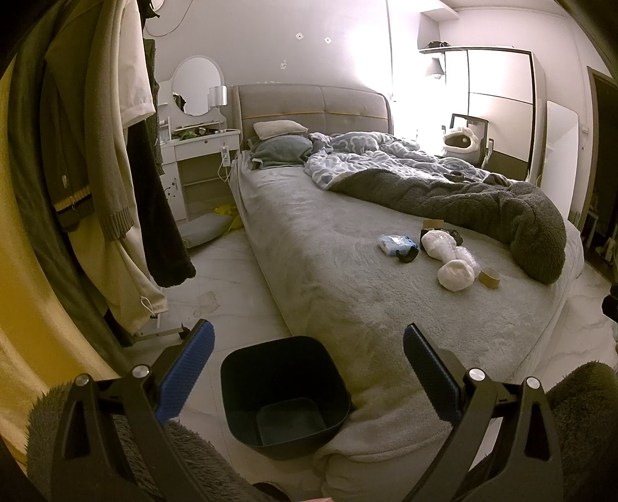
[request] What depth does the camera see the floor located at (232, 278) at, in inches? A rough figure will do.
[reply] about 44 inches
[request] What depth does the camera see the bin located at (284, 394) at, in inches? A rough figure will do.
[reply] about 22 inches
[request] What depth does the camera see point (281, 325) at, in inches? A rough figure will do.
[reply] about 34 inches
[request] What depth does the camera see point (439, 242) at, in inches? A rough figure will do.
[reply] about 16 inches
[request] What depth does the camera see point (153, 232) at, in inches? A rough figure will do.
[reply] about 21 inches
[request] What depth does the camera see point (391, 355) at, in inches? A rough figure will do.
[reply] about 11 inches
[request] how far apart the bin located at (284, 394) and the floor located at (232, 278)
[inches] A rough figure will do.
[reply] about 27 inches
